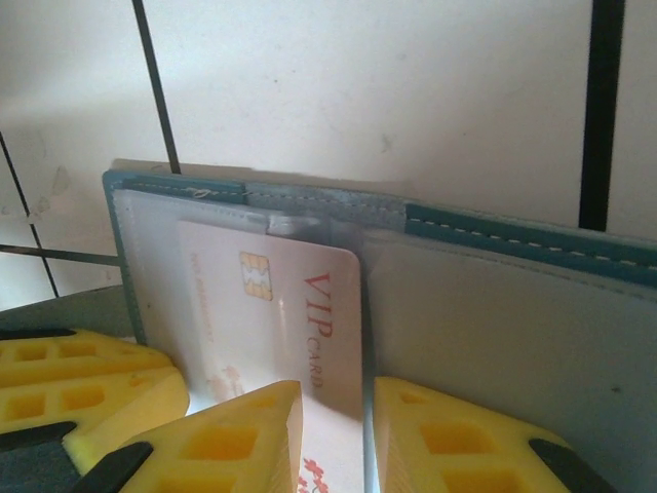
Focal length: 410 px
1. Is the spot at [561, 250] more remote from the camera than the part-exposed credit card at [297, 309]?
no
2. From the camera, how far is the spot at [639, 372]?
6.4 cm
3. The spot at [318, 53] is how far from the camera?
8.1 cm
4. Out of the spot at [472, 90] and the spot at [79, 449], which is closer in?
the spot at [472, 90]
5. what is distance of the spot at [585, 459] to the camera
7.2 cm
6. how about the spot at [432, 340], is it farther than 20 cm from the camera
no
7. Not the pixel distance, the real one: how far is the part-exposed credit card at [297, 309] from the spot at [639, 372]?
6.5 cm
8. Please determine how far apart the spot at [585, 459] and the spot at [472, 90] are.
6.9 cm
